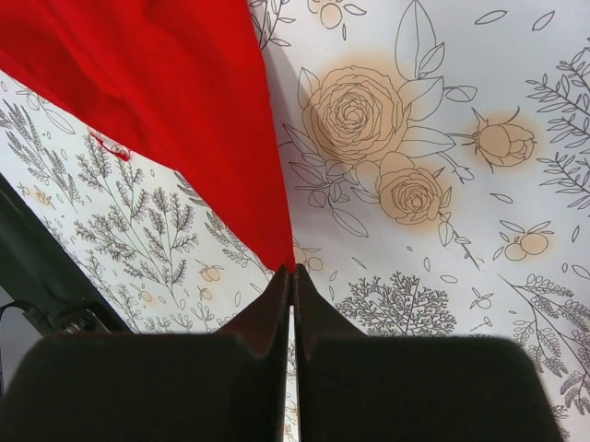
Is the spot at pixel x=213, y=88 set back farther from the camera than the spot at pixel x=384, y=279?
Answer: No
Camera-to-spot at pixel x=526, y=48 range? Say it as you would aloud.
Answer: Five inches
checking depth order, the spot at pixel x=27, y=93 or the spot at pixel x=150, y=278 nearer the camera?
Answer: The spot at pixel x=27, y=93
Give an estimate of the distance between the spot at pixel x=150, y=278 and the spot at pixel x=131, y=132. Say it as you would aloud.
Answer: Four inches
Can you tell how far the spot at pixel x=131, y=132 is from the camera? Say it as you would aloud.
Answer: Seven inches
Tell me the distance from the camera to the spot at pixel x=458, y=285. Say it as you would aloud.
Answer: Seven inches
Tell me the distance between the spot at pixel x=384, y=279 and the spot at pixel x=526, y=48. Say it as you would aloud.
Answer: Four inches
